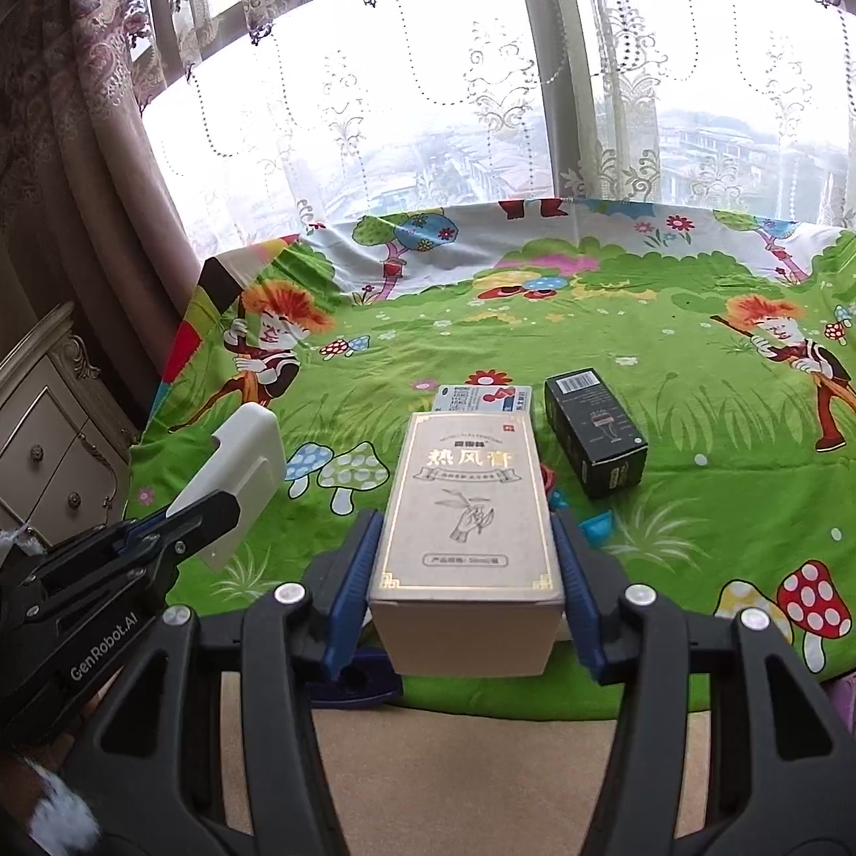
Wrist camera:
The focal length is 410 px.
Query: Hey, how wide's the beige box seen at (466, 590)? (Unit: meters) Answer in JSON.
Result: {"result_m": 0.05}
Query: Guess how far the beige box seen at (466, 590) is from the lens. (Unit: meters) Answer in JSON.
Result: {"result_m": 0.09}
